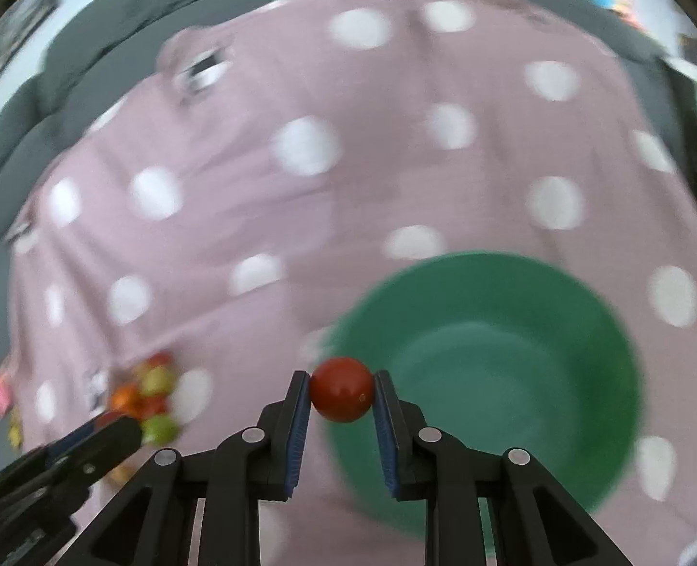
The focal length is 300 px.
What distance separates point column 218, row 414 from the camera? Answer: 245 mm.
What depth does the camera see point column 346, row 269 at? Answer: 350 mm.
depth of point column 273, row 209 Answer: 337 mm.
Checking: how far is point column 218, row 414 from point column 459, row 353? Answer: 226 mm.
